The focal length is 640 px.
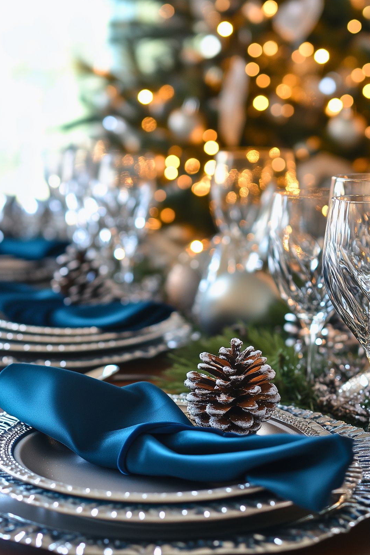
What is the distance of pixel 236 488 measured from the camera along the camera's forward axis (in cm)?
34

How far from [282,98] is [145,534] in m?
2.23

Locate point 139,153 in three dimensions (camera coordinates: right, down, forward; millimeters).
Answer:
(-189, -513, 2670)

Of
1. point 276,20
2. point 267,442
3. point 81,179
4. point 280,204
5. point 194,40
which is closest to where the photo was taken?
point 267,442

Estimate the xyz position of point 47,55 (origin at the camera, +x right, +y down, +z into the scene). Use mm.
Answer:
(-805, -1300, 3782)

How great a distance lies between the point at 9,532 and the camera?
34 cm

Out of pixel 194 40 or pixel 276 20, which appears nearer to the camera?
pixel 276 20

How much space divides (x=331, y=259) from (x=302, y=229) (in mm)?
117

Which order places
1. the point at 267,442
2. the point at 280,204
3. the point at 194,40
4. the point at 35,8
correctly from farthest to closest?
the point at 35,8, the point at 194,40, the point at 280,204, the point at 267,442

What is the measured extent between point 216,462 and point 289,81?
221 cm

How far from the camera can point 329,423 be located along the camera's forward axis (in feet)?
1.53

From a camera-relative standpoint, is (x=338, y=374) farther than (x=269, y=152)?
No

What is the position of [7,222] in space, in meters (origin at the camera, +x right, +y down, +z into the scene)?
(-0.40, -0.13, 1.46)

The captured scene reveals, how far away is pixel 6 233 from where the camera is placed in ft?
4.74

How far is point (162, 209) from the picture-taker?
2684 mm

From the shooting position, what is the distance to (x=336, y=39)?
7.42 feet

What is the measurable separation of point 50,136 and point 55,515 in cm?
362

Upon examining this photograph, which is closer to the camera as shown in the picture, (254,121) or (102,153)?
(102,153)

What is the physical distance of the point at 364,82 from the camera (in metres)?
2.30

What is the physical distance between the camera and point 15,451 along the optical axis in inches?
16.1

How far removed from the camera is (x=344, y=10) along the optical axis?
7.28 ft

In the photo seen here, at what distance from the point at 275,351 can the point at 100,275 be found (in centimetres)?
33

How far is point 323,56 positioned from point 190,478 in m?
2.18
